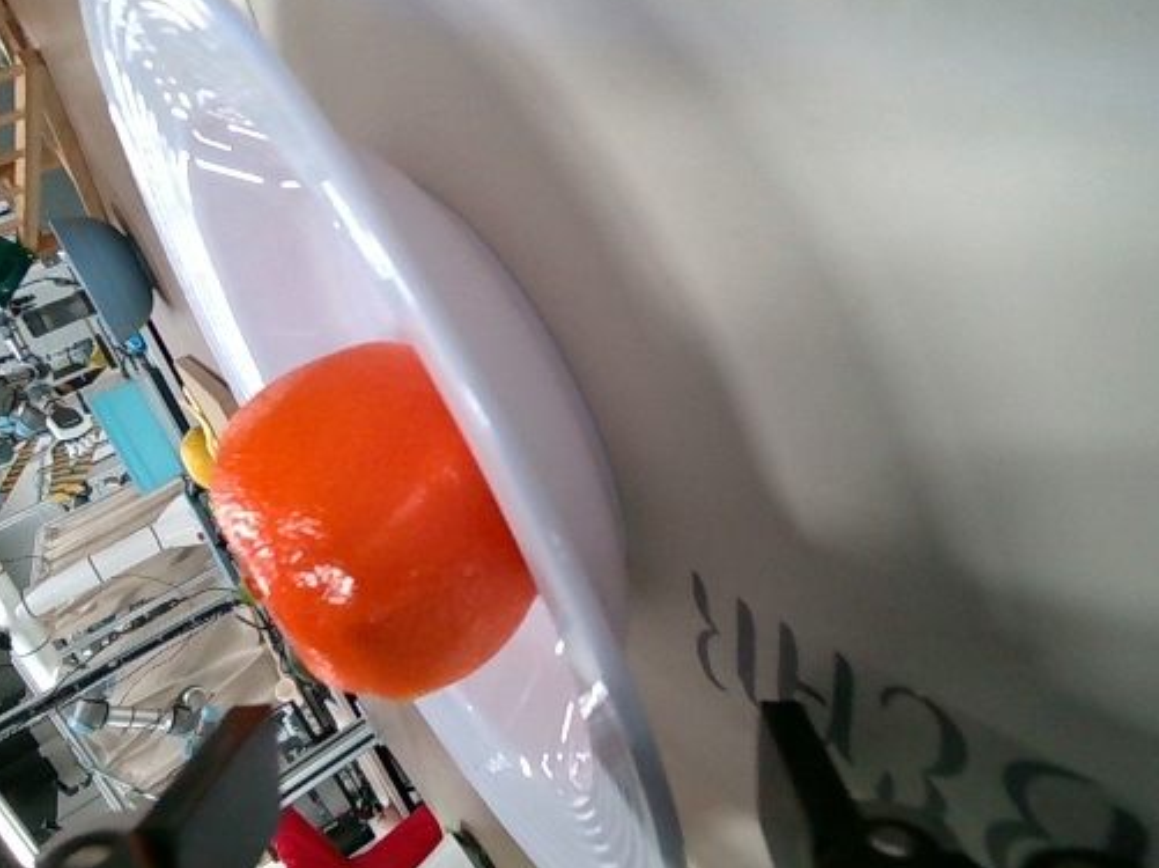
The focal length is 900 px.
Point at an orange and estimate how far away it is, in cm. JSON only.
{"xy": [355, 508], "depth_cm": 16.7}
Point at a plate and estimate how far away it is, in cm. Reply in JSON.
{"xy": [308, 253], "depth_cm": 22.9}
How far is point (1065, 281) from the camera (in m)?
0.074
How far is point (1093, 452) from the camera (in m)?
0.079
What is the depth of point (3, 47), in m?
0.838
